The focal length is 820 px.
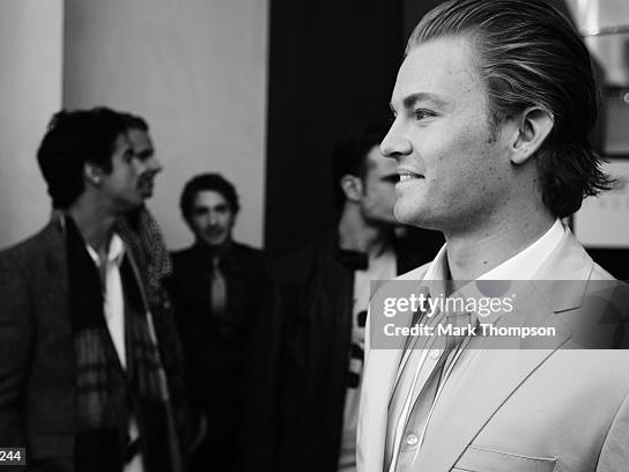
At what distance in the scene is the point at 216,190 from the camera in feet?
11.7

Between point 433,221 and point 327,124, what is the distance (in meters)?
2.36

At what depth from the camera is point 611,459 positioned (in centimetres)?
119

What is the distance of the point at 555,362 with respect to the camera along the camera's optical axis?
127cm

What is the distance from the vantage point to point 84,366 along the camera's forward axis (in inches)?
97.1

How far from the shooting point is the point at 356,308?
285 cm

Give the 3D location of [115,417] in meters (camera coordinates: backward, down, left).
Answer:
(-2.53, 0.56, 0.61)

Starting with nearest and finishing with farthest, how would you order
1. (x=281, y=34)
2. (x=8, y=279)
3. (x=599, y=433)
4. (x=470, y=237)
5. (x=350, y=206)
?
(x=599, y=433), (x=470, y=237), (x=8, y=279), (x=350, y=206), (x=281, y=34)

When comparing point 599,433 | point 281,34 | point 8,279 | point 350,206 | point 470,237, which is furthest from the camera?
point 281,34

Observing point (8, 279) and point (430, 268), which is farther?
point (8, 279)

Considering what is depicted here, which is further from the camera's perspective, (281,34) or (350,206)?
(281,34)

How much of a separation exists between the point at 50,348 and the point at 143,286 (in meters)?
0.53

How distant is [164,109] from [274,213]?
2.21 feet

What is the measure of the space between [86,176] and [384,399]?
5.68 ft

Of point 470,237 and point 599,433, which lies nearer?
point 599,433

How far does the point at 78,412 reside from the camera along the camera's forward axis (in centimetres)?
244

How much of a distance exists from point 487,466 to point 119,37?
2.73 m

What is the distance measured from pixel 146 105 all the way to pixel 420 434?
252 centimetres

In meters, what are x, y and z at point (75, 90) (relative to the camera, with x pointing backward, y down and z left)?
(-3.35, -0.59, 0.97)

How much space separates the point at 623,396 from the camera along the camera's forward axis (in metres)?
1.21

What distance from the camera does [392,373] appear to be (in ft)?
4.79

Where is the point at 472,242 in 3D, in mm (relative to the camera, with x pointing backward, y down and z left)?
(-1449, 11, -277)

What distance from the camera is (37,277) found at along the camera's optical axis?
2.48 metres
